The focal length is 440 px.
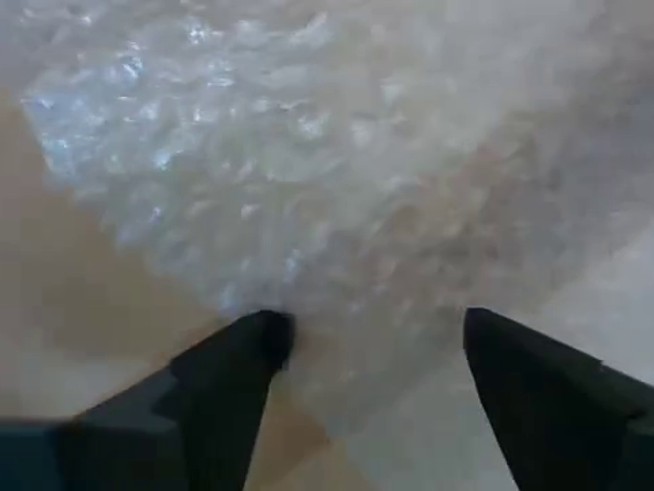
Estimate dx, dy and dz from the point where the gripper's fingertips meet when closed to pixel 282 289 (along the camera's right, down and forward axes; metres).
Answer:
(-0.022, -0.009, 0.001)

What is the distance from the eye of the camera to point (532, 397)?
7.7 centimetres

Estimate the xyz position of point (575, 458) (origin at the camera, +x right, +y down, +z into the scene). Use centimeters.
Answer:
(3.8, 3.2, 6.6)

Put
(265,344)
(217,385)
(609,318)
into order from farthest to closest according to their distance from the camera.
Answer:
(609,318), (265,344), (217,385)

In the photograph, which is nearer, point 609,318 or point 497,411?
point 497,411

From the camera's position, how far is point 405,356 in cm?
12.2

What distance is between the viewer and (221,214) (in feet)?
0.336

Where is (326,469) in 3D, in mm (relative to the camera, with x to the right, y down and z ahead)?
(0, 67, 130)

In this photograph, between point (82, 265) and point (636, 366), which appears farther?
point (636, 366)

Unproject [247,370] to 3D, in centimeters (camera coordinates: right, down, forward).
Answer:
(-1.5, 2.4, 8.3)

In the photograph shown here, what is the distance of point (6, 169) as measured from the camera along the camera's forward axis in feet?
0.302

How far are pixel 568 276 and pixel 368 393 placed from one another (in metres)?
0.066

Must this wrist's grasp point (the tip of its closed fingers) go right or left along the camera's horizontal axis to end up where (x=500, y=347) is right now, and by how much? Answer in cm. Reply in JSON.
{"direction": "right", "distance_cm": 2.4}

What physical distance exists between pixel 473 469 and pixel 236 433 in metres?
0.095

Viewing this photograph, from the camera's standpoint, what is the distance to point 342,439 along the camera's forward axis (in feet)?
0.419

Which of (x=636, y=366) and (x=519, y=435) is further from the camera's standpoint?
(x=636, y=366)

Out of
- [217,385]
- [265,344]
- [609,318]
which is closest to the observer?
[217,385]

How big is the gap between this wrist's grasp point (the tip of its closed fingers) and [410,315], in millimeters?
15

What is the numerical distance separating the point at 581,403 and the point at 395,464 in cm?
8.3

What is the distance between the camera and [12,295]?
10.0 centimetres

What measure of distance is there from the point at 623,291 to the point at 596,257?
0.64 inches

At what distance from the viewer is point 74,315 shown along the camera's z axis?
0.104 metres

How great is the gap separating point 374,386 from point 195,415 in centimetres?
7.2

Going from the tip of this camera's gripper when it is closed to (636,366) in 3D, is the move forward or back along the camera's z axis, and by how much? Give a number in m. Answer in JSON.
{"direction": "forward", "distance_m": 0.030}

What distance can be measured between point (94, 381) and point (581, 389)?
0.106m

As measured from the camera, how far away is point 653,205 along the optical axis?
0.404 ft

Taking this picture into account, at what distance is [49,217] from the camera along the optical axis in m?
0.096
